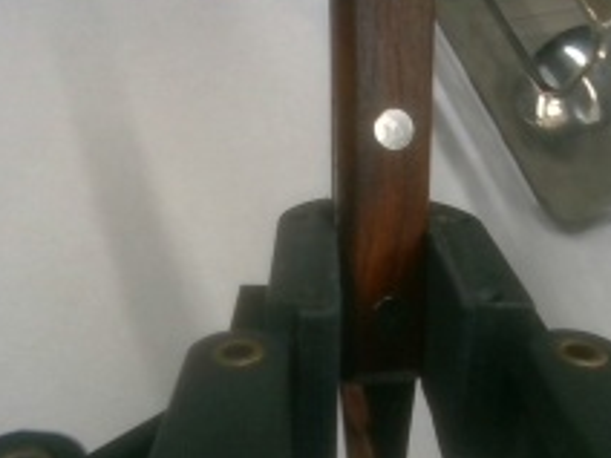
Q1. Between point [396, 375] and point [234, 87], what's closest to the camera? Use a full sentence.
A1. In this photo, of point [396, 375] and point [234, 87], the one closer to the camera is point [396, 375].

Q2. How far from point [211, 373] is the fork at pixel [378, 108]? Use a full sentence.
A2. The 3D distance between the fork at pixel [378, 108] and point [211, 373] comes to 0.038 m.

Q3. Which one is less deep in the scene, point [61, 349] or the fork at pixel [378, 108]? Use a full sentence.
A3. Between point [61, 349] and the fork at pixel [378, 108], the one closer to the camera is the fork at pixel [378, 108].

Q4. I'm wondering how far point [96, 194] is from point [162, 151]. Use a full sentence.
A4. Taking depth into account, point [162, 151] and point [96, 194] are 0.025 m apart.

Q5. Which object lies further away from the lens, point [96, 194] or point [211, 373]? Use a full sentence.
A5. Of point [96, 194] and point [211, 373], the more distant from the viewpoint is point [96, 194].

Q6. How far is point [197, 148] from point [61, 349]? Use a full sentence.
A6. The straight-line distance between point [197, 148] and point [61, 349] is 0.073 m.

